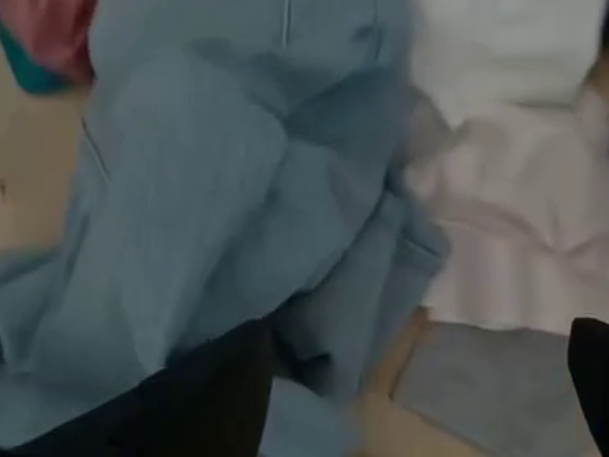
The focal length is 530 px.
Would pulling the pale pink-white garment located at (563, 243) to the right bring it closer to the centre of the photo? no
In a top-bottom mirrored copy of this photo, which side shows the light blue garment located at (205, 162), left or right? left
